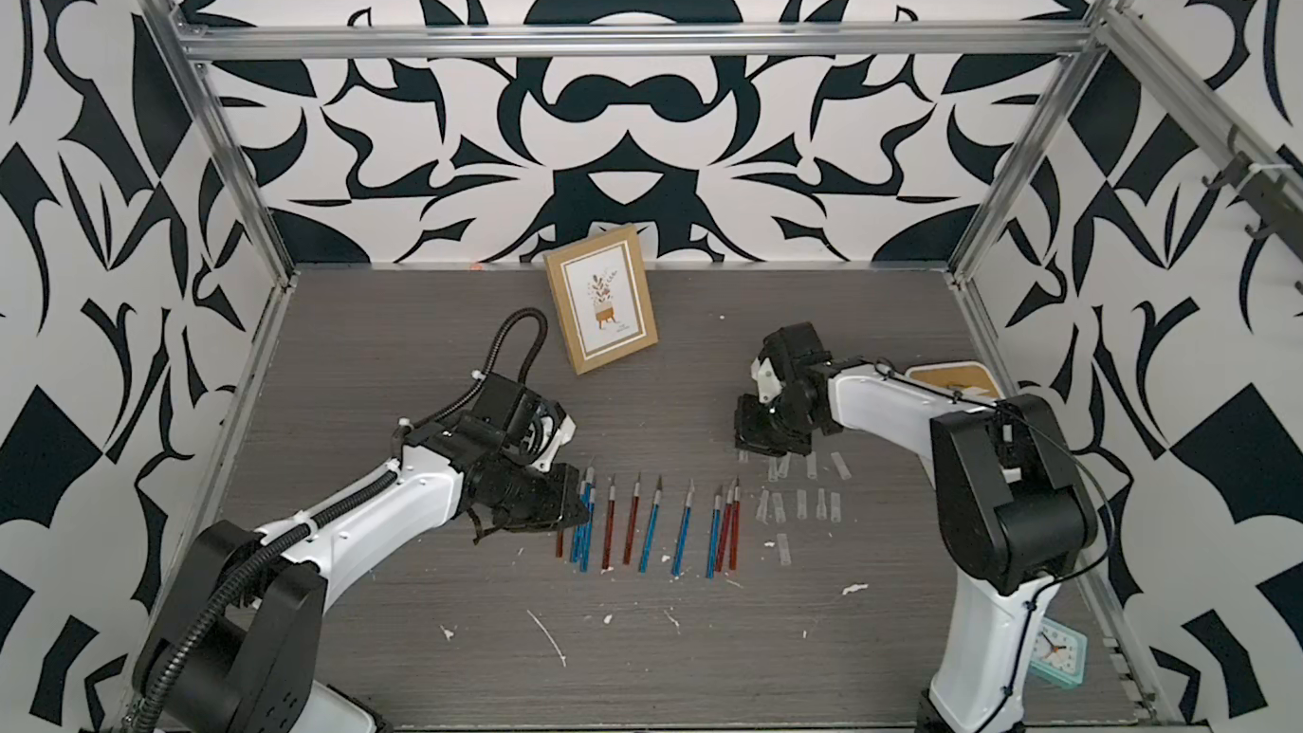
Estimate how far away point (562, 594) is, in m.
0.886
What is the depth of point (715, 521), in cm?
94.0
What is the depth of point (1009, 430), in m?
0.588
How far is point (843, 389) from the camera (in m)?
0.728
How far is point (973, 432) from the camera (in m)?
0.550
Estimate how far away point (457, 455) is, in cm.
63.2
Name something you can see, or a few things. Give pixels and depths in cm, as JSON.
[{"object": "red knife capped", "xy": [628, 544], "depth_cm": 92.2}, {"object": "wooden picture frame", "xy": [599, 289], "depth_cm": 106.2}]
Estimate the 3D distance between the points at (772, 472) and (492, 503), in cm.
42.7
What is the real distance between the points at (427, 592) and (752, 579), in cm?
40.3
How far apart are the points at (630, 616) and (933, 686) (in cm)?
33.6
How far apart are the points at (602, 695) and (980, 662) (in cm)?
40.0
